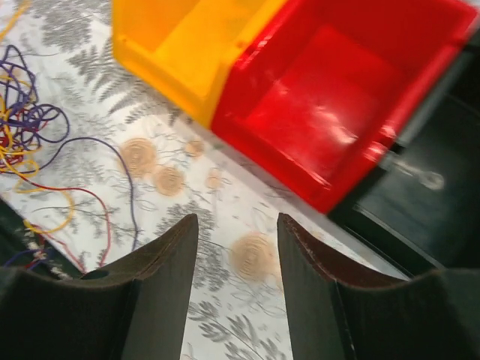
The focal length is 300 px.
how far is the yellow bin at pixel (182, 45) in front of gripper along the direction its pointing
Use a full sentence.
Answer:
In the gripper's forward direction, the gap from the tips to the yellow bin at pixel (182, 45) measures 0.222 meters.
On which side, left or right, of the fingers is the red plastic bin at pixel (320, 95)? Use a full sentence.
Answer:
From the hand's current position, the red plastic bin at pixel (320, 95) is to the right.
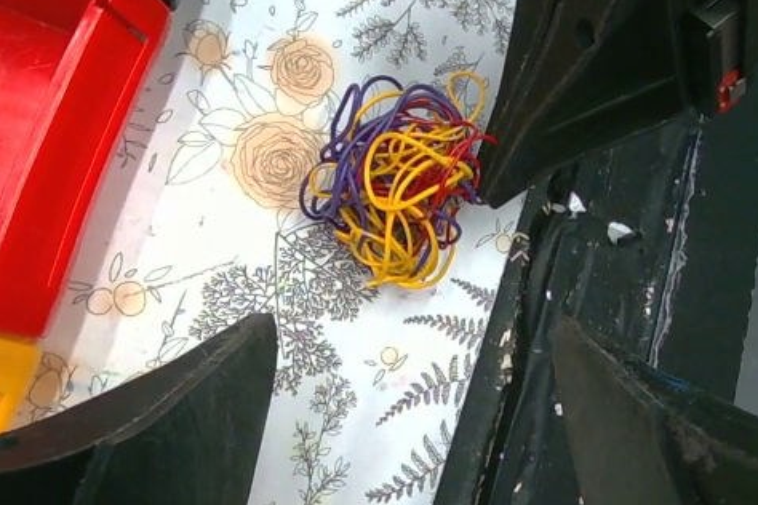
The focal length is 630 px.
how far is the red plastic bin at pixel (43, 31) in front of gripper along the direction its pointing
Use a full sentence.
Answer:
In the gripper's forward direction, the gap from the tips to the red plastic bin at pixel (43, 31) measures 0.126 meters.
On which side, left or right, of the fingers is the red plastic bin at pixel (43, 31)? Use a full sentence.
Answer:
From the hand's current position, the red plastic bin at pixel (43, 31) is to the left.
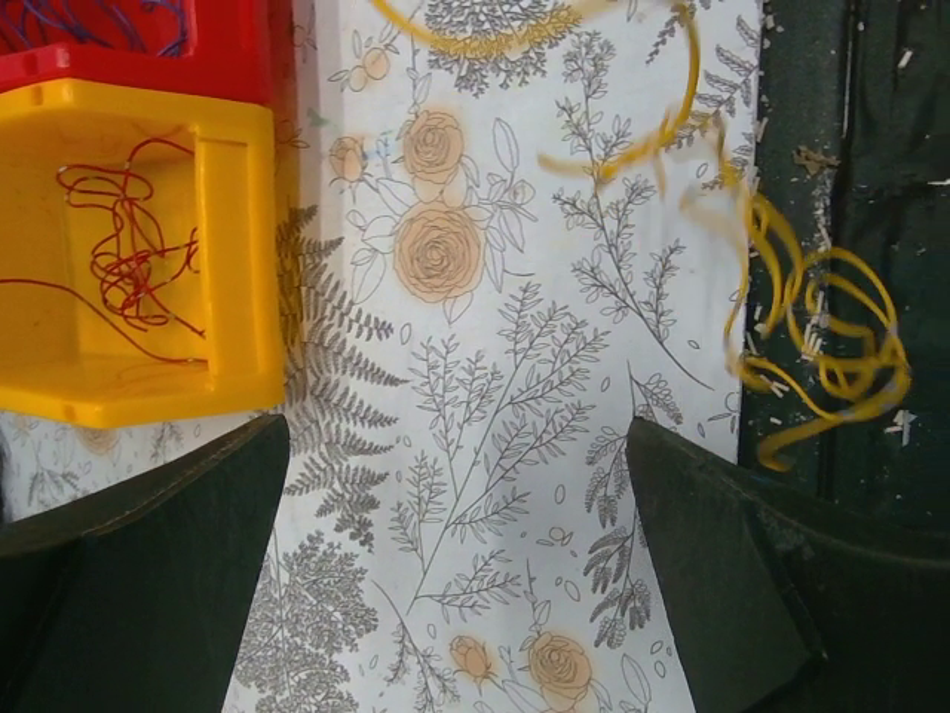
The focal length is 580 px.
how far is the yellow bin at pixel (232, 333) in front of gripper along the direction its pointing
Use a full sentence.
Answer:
In the gripper's forward direction, the gap from the tips to the yellow bin at pixel (232, 333) measures 0.073 meters.
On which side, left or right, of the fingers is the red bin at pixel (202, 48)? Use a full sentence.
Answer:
From the hand's current position, the red bin at pixel (202, 48) is to the left.
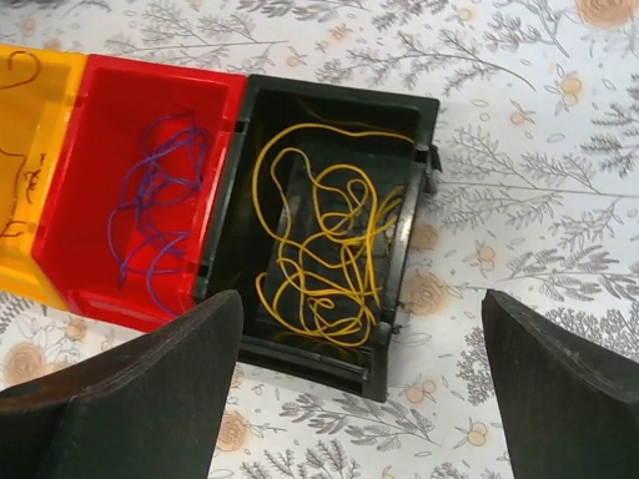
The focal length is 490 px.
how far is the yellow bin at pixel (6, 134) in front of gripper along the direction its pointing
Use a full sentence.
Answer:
In the gripper's forward direction, the gap from the tips to the yellow bin at pixel (6, 134) measures 0.239 meters.
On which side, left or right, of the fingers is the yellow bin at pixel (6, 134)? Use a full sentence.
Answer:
From the hand's current position, the yellow bin at pixel (6, 134) is to the left.
